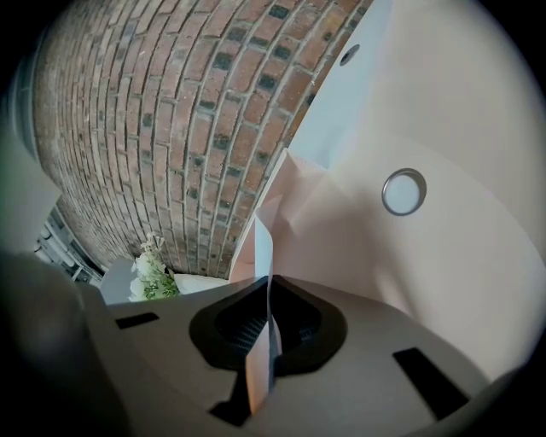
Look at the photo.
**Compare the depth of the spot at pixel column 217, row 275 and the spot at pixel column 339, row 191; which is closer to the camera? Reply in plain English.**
Looking at the spot at pixel column 217, row 275 and the spot at pixel column 339, row 191, the camera sits closer to the spot at pixel column 339, row 191.

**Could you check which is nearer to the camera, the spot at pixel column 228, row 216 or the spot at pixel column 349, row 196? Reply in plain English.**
In the depth comparison of the spot at pixel column 228, row 216 and the spot at pixel column 349, row 196, the closer one is the spot at pixel column 349, row 196.

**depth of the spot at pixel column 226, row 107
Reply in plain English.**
In camera coordinates, the spot at pixel column 226, row 107 has a depth of 24.8 cm.

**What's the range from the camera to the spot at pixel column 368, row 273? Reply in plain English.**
The distance from the camera to the spot at pixel column 368, row 273 is 6.8 cm.

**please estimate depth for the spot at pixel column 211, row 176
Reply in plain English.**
Along the camera's viewing axis, the spot at pixel column 211, row 176 is 35.8 cm out.

